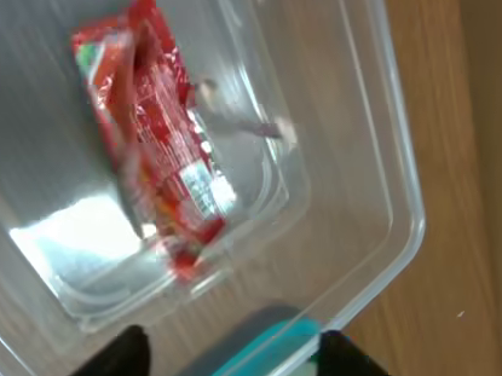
Q: Would the red wrapper near column 127, row 53 remain out ahead of the end effector after it moves 4 inches forward?
1) Yes
2) No
A: 1
Q: The red wrapper near column 127, row 53 right of the gripper?
1) Yes
2) No
A: 2
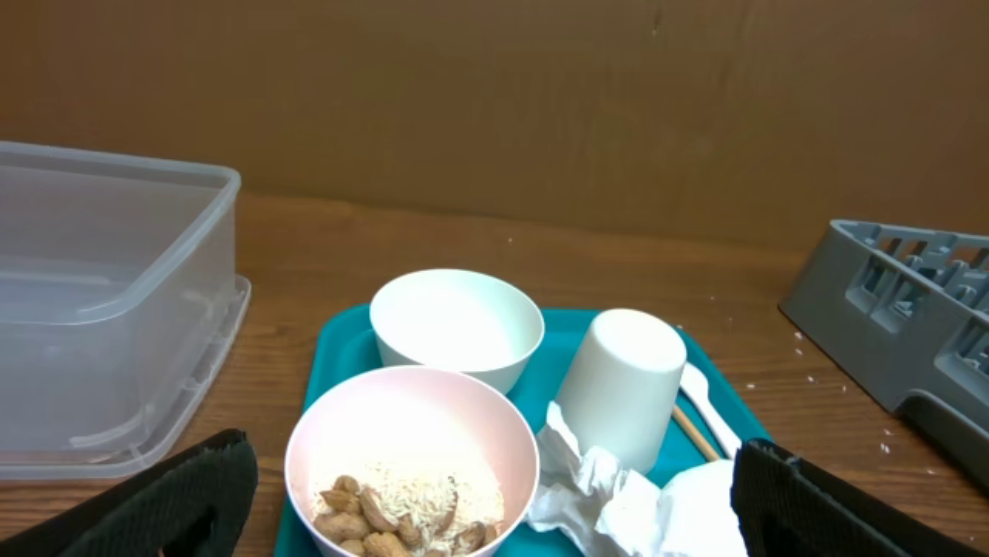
Q: Would the pale pink bowl near column 399, row 401 remain out ahead of the end effector after it moves 3 inches forward?
1) Yes
2) No
A: 1
Q: The pale pink bowl near column 399, row 401 right of the gripper?
1) Yes
2) No
A: 2
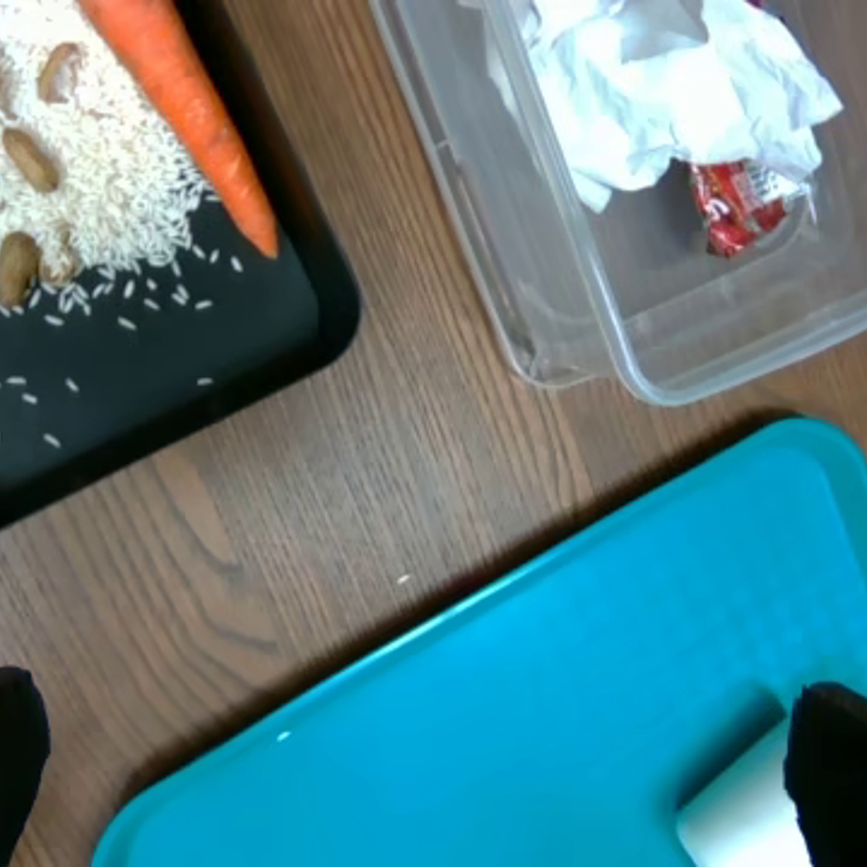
Q: Would the carrot near column 145, row 37 remain out ahead of the end effector after it moves 20 inches forward?
1) Yes
2) No
A: 2
Q: The teal tray near column 516, row 742 right of the gripper?
1) No
2) Yes
A: 2
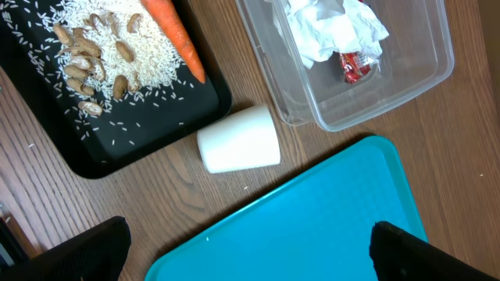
Q: Would the white cup near column 238, row 144 remain out ahead of the end effector after it moves 9 inches forward?
1) No
2) Yes
A: 1
Q: The black tray near column 94, row 157 right of the gripper?
1) No
2) Yes
A: 1
